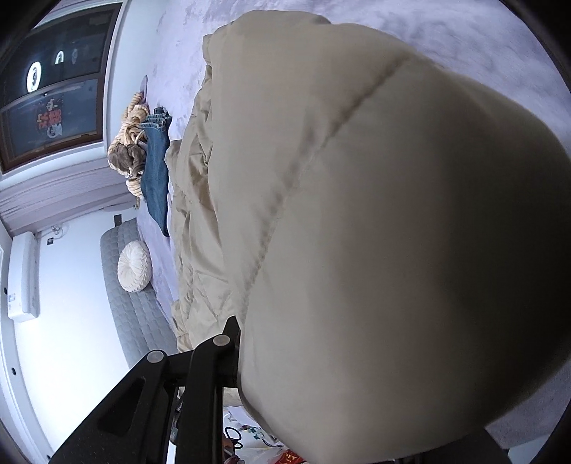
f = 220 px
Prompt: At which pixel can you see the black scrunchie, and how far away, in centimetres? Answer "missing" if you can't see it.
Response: missing

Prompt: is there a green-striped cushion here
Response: No

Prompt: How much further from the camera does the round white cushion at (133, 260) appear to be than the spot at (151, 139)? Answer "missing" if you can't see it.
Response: 68.6 cm behind.

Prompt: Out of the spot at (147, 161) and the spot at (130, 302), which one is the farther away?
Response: The spot at (130, 302) is the farther one.

